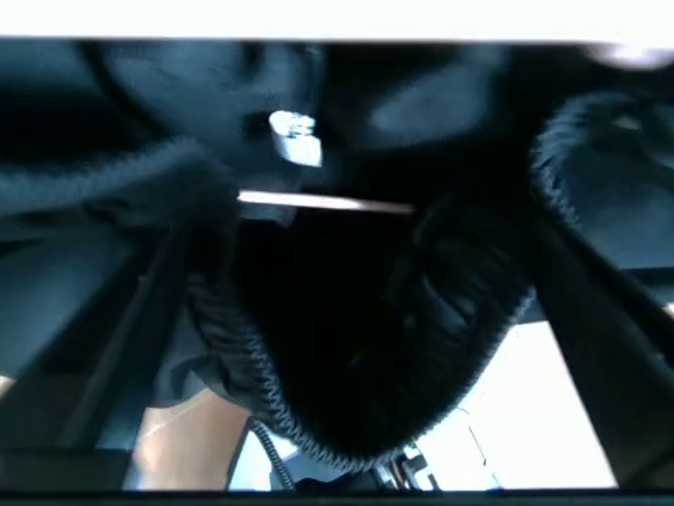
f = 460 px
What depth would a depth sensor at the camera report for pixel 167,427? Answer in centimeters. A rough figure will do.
From where the picture was taken, pixel 167,427 is about 115 cm away.
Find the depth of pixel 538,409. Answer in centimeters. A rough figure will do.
The photo places pixel 538,409 at a depth of 130 cm.
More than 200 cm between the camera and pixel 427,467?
no
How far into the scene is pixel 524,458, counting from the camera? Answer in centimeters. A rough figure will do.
The camera sees pixel 524,458 at a depth of 125 cm.
